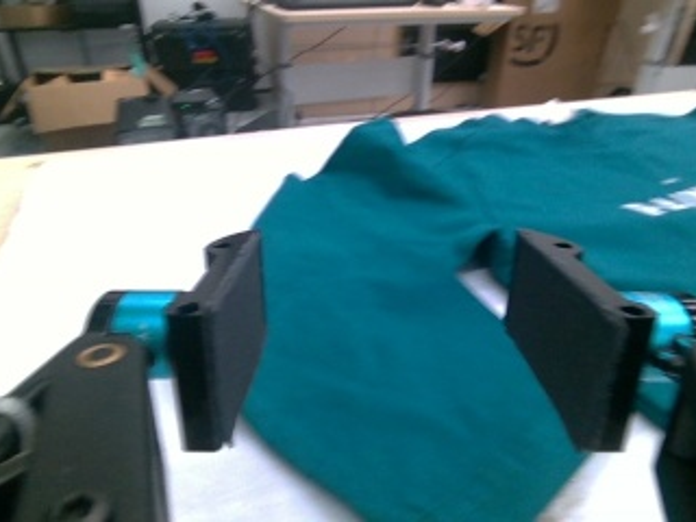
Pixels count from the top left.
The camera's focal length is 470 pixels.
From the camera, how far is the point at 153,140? 1.34 m
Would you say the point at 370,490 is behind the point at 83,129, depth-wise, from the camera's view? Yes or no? no
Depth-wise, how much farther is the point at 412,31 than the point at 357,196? 1.52 m
